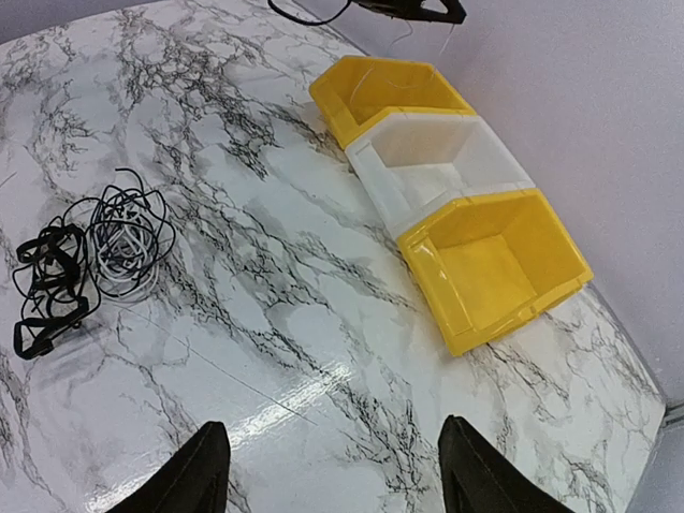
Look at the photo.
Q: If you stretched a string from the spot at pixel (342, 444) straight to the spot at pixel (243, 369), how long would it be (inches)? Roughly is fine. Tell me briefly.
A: About 4 inches apart.
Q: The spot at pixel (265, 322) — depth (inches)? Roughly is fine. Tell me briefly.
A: About 11 inches.
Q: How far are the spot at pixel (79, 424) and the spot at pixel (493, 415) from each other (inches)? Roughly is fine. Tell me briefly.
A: 14 inches or so.
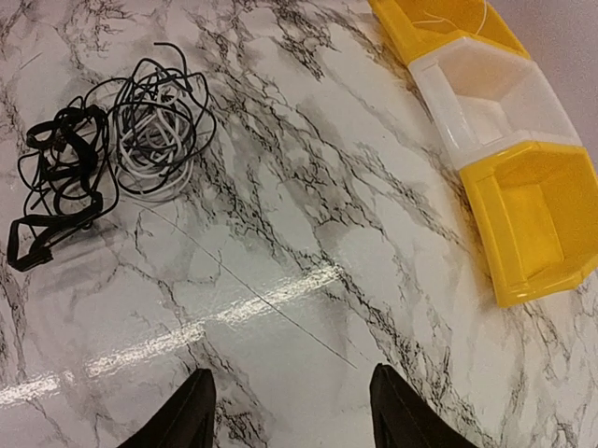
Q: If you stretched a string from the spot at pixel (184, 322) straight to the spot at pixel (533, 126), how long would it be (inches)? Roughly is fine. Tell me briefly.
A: About 16 inches apart.
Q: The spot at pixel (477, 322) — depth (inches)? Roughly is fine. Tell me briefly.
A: About 9 inches.
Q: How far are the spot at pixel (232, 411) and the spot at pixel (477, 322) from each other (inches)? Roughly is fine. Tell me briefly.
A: 8 inches or so.
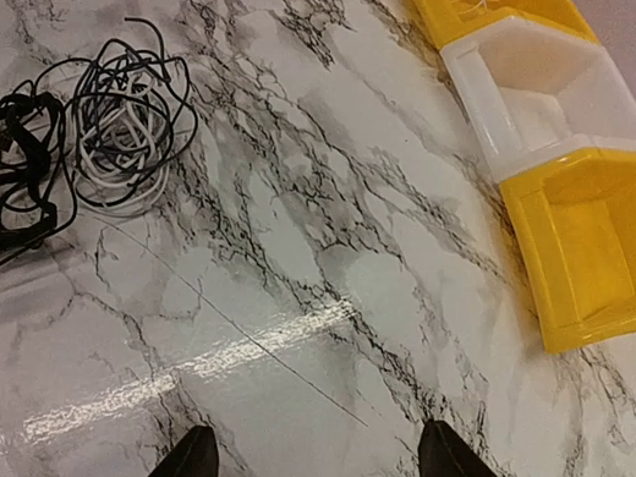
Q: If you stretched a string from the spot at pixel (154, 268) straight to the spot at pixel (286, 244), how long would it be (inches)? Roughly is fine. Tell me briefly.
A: About 3 inches apart.
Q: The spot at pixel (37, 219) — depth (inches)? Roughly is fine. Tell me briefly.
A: About 8 inches.
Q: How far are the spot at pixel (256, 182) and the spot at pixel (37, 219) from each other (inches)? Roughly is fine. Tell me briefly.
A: 5 inches or so.
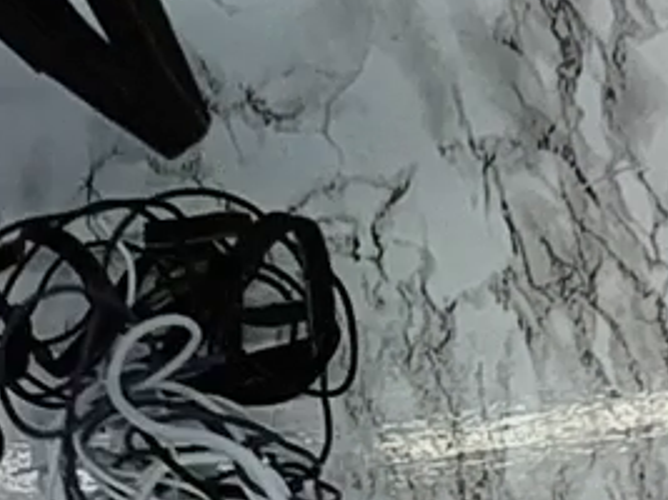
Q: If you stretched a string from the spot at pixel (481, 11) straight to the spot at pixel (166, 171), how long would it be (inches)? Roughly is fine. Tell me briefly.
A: About 5 inches apart.
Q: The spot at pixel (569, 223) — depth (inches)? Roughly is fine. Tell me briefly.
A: About 10 inches.
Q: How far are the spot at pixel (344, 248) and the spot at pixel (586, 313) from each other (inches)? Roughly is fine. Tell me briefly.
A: 3 inches or so.
